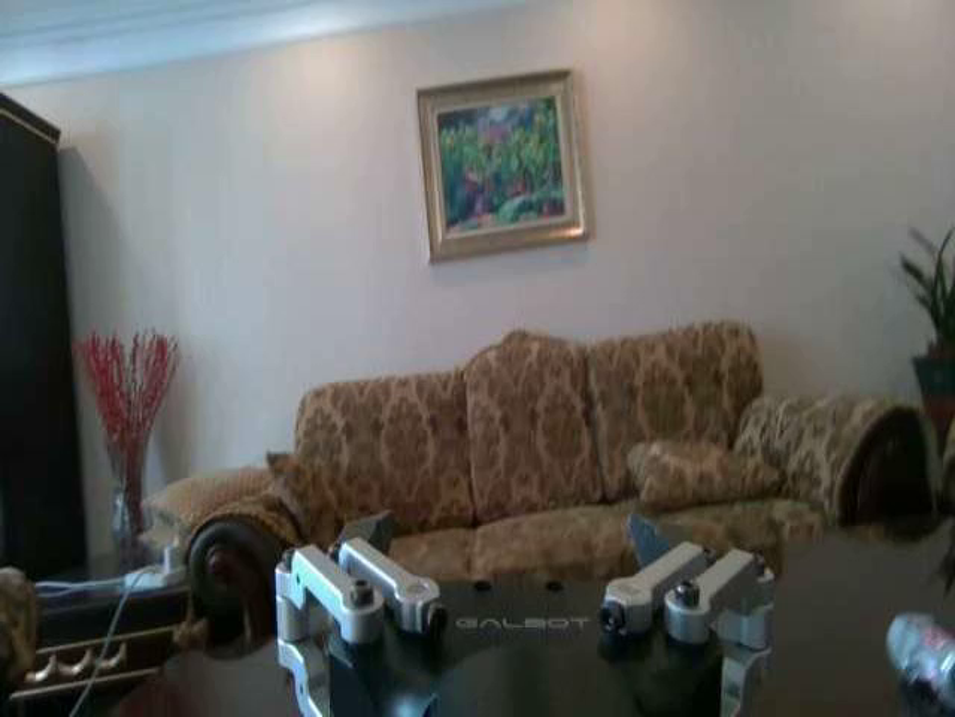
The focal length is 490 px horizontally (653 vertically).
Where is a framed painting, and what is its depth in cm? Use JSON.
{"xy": [503, 162], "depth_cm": 240.3}
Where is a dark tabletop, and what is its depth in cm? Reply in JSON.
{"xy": [851, 599], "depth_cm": 76.8}
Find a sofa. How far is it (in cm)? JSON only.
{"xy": [597, 432], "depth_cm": 201.6}
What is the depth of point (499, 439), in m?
2.038
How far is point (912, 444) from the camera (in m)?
1.397
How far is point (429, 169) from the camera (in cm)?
239.4
